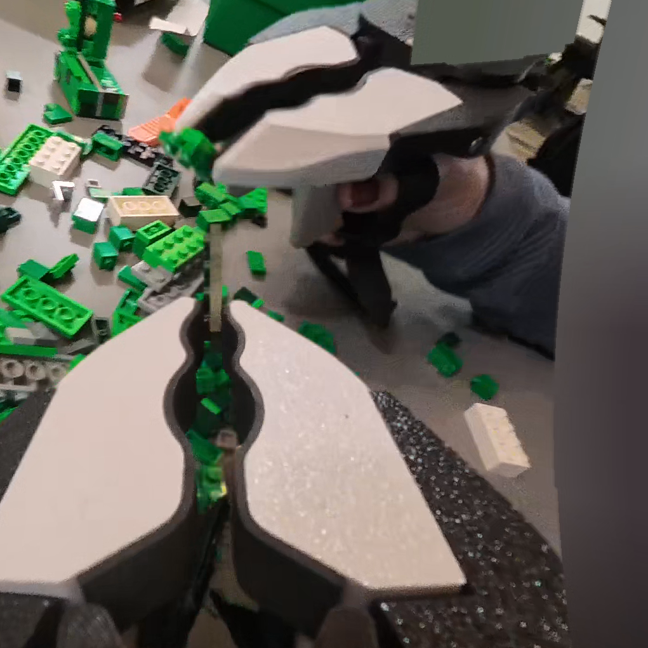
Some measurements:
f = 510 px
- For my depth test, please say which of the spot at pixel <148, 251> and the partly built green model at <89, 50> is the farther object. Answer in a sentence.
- Between the spot at pixel <148, 251> and the partly built green model at <89, 50>, the one lying at greater depth is the partly built green model at <89, 50>.
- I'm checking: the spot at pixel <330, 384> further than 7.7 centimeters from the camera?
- Yep.
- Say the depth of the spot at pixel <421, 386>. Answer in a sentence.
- Relative to the camera, the spot at pixel <421, 386> sits at a depth of 27.2 centimeters.
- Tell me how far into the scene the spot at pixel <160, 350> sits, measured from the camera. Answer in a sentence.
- Seen from the camera, the spot at pixel <160, 350> lies at a depth of 10.1 centimeters.
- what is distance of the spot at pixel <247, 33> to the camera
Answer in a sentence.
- Measured from the camera, the spot at pixel <247, 33> is 46.5 centimeters away.
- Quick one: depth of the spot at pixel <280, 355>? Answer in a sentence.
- The z-distance from the camera to the spot at pixel <280, 355> is 10.6 centimeters.
